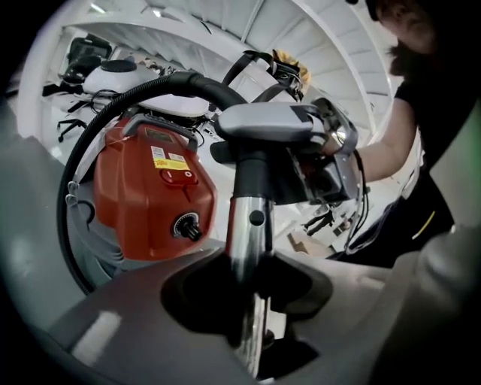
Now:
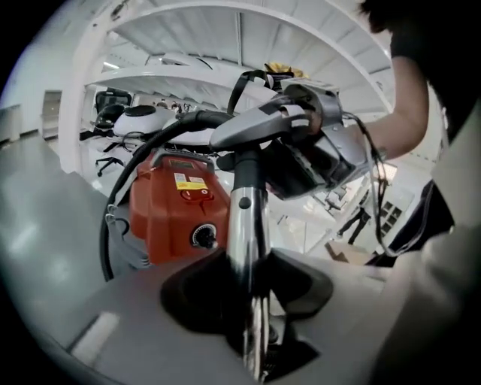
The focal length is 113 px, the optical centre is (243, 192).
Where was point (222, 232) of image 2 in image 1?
[205, 220]
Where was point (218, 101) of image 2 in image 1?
[209, 71]
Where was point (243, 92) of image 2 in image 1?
[243, 70]
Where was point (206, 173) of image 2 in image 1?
[187, 150]
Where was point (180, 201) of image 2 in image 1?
[160, 184]
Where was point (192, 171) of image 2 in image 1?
[171, 146]
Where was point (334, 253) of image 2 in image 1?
[294, 241]
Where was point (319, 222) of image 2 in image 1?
[286, 213]
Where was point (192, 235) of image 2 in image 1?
[173, 225]
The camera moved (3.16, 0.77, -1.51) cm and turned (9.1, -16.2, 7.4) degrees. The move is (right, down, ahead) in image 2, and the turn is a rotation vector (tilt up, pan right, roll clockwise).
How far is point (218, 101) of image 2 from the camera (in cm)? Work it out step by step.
Match in image 1: (209, 71)
Lens distortion: too large to triangulate
Depth by eye ≈ 63.5 cm
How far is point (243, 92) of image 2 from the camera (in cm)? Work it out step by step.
Match in image 1: (243, 70)
Lens distortion: too large to triangulate
Depth by eye ≈ 29.9 cm
